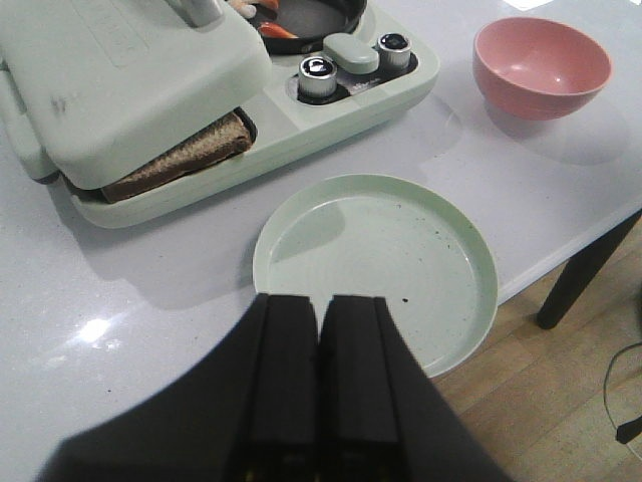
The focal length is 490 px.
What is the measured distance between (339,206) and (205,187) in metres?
0.114

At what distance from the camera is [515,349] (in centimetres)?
120.2

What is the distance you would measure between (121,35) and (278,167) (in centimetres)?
15.4

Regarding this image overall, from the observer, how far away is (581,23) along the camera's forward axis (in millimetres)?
634

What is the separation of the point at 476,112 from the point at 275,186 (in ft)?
0.763

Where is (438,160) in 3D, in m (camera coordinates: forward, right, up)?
(0.472, 0.112, 0.056)

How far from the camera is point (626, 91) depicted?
550 mm

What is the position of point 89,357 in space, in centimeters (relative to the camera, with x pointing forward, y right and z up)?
(33.8, -15.8, -9.5)

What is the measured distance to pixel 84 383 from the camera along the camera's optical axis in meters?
0.328

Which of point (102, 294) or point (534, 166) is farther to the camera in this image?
point (534, 166)

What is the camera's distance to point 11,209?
41.2 centimetres

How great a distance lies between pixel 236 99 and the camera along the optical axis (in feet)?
1.137

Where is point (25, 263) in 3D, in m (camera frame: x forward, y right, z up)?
(0.381, -0.228, -0.034)

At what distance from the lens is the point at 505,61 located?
0.504m

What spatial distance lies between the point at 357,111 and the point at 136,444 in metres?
0.386

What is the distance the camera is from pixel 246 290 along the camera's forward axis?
37.5 cm

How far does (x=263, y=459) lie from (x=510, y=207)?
40.9cm

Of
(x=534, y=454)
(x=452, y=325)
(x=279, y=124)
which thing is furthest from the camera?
(x=534, y=454)

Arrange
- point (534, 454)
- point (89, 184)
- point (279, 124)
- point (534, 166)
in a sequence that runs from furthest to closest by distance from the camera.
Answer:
point (534, 454)
point (534, 166)
point (279, 124)
point (89, 184)

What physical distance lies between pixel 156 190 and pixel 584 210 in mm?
363

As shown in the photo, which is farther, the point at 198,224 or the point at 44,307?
the point at 198,224

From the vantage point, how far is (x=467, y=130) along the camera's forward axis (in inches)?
19.68

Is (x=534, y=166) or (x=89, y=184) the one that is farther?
(x=534, y=166)
